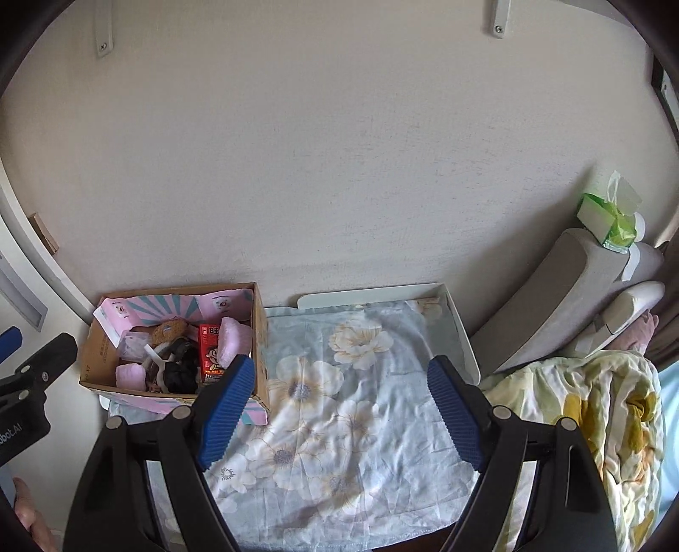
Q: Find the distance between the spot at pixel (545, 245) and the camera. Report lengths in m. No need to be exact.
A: around 0.42 m
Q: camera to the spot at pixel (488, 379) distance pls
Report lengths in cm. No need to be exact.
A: around 61 cm
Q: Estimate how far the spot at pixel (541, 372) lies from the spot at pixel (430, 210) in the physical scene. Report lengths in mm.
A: around 638 mm
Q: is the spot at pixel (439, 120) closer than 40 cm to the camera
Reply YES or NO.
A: YES
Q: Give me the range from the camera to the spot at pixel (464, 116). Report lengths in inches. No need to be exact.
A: around 9 in
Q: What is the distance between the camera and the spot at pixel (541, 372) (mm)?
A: around 572 mm
